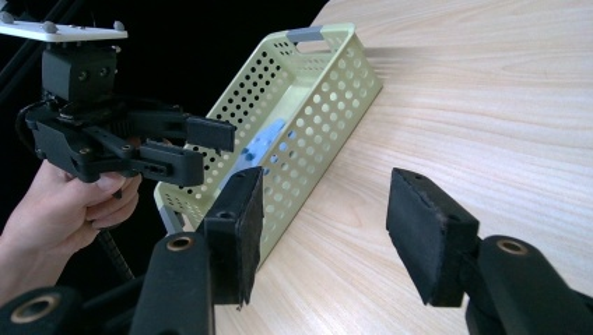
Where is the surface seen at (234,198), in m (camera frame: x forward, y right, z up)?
(0.079, -0.016, -0.008)

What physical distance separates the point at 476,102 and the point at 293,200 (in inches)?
7.82

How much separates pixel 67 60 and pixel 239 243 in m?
0.201

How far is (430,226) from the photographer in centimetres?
7.3

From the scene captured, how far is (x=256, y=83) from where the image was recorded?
1.639 feet

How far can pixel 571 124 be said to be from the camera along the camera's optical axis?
20.9cm

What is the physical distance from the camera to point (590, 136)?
199 millimetres

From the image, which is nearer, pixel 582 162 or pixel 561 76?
pixel 582 162

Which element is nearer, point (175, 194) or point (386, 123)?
point (386, 123)

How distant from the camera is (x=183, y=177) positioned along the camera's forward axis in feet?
0.636

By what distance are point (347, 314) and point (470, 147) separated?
0.561 feet

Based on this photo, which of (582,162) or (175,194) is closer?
(582,162)

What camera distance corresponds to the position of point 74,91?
0.208 metres

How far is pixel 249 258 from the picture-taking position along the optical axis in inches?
3.12

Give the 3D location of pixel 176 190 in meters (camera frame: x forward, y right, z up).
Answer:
(0.458, -0.180, -0.035)

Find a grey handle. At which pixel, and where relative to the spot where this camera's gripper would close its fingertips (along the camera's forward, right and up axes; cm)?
(305,34), offset (26.8, 0.3, 17.4)

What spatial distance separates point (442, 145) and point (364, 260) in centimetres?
12.2

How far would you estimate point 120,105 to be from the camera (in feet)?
0.784
